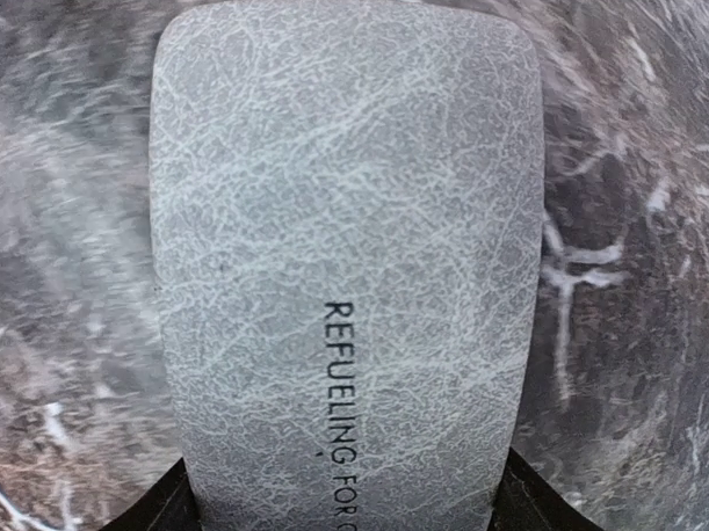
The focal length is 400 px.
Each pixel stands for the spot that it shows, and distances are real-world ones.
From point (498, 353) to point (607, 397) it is 8.9 cm.
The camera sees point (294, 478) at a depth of 6.6 cm.
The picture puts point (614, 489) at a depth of 12.8 cm.
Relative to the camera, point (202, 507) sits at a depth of 6.8 cm.
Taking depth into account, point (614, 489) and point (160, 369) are 18.3 cm apart.
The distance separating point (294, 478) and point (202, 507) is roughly 2.3 cm.
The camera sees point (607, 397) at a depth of 11.7 cm.
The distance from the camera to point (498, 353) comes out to 6.5 cm.
